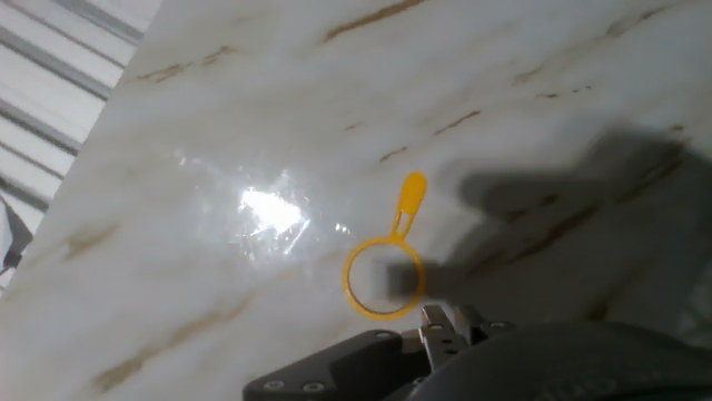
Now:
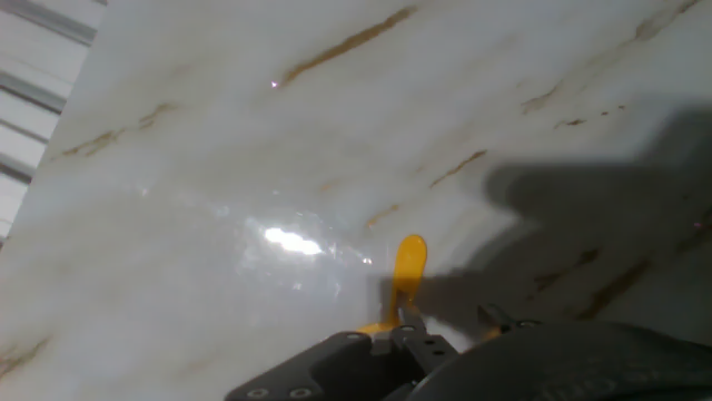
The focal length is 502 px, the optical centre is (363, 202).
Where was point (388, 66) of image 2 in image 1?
[412, 34]
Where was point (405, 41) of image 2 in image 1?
[426, 18]
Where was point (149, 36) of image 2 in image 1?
out of view
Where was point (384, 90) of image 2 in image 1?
[406, 51]
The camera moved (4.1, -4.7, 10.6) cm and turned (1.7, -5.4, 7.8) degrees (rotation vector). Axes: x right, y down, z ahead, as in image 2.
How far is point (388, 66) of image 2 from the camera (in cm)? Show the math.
Same point in image 1: (412, 34)
Lens distortion: small
With the camera's turn undone = (412, 34) rotated by (-1.7, 5.4, -7.8) degrees = (437, 40)
Shift in x = 437 - 388 = 49 px
Pixels from centre = 437 - 363 = 74 px
Depth = (focal length · move right - pixels from centre · move ahead) / shift = (502 · 4.1 - 74 · 10.6) / 49 = (2058.2 - 784.4) / 49 = 1273.8 / 49 = 26.0 cm
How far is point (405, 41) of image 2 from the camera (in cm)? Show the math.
Same point in image 1: (426, 18)
Lens distortion: small
With the camera's turn undone = (426, 18) rotated by (-1.7, 5.4, -7.8) degrees = (449, 22)
Shift in x = 449 - 405 = 44 px
Pixels from centre = 449 - 363 = 86 px
Depth = (focal length · move right - pixels from centre · move ahead) / shift = (502 · 4.1 - 86 · 10.6) / 44 = (2058.2 - 911.6) / 44 = 1146.6 / 44 = 26.1 cm
